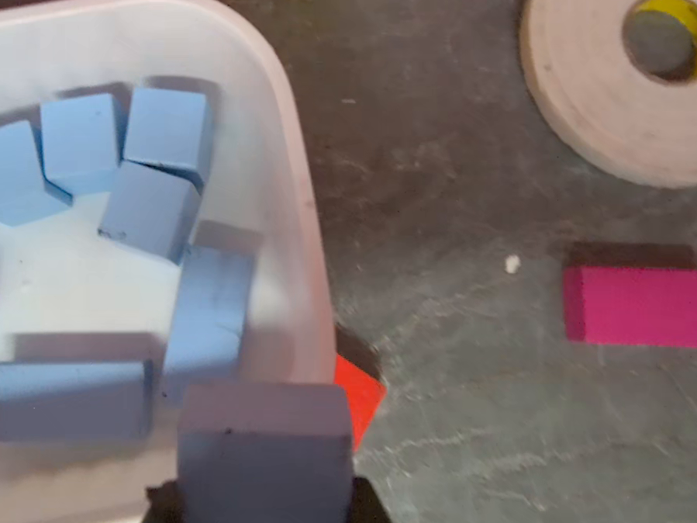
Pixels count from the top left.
the point at x=226, y=324/the point at x=495, y=126 closer to camera	The point at x=226, y=324
farther-by the point at x=681, y=264 vs the point at x=183, y=163	0.060 m
camera-to-point at x=546, y=233 distance	0.248 m
the point at x=132, y=5 distance to camera	0.164 m
the point at x=495, y=126 / the point at x=546, y=233 distance	0.049 m
